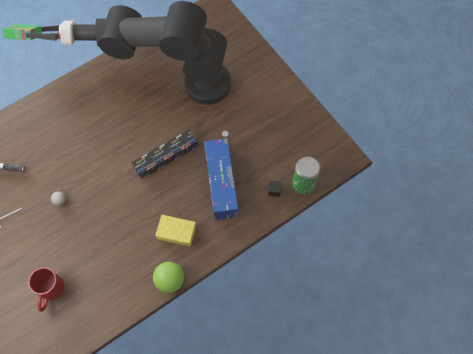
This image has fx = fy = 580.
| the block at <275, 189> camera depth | 1.61 m. |
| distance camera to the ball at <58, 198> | 1.60 m. |
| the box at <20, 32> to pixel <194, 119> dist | 0.56 m. |
